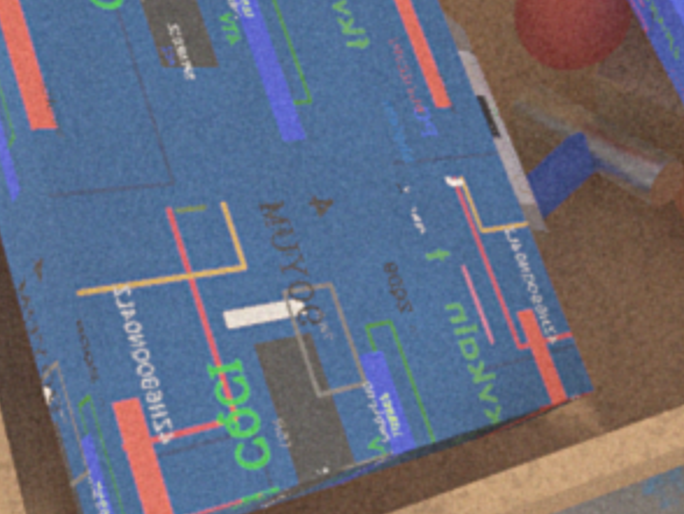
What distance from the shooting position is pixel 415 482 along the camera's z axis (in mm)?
572

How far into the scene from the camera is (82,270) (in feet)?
1.07

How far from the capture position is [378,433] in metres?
0.35

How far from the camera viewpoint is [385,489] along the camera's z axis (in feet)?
1.88

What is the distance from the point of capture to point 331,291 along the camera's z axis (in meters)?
0.37

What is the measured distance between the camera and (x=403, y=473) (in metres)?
0.57
